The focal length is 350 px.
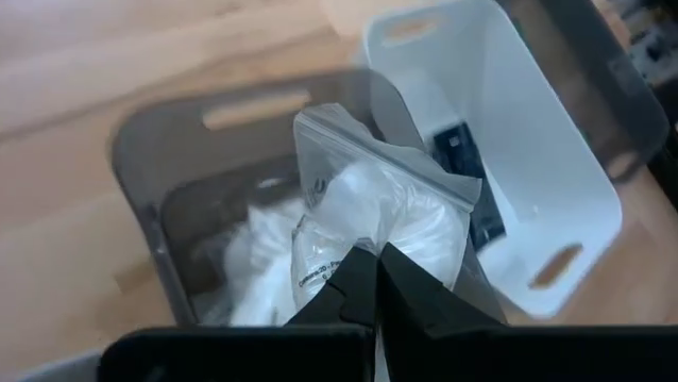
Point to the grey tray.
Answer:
(159, 160)

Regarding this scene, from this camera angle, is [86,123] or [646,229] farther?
[646,229]

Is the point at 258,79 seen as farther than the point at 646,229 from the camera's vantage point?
No

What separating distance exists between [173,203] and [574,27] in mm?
427

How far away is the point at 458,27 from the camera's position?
26.4 cm

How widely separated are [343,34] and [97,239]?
0.780 feet

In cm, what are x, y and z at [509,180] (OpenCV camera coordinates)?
(15.1, -0.9, 30.2)

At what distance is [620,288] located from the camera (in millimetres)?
348

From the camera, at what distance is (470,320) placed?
6.1 cm

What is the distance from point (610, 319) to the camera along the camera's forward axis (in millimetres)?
329

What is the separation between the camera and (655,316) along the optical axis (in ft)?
1.18

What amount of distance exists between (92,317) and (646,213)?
21.65 inches

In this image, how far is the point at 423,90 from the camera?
0.31m

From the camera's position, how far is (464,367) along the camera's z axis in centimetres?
4.4

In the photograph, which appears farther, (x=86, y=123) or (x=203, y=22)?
(x=203, y=22)

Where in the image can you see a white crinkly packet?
[386,202]

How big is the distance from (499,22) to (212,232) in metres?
0.25

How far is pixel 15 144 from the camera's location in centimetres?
18.0

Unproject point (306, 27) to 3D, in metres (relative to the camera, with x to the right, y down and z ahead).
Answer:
(-0.027, -0.134, 0.282)
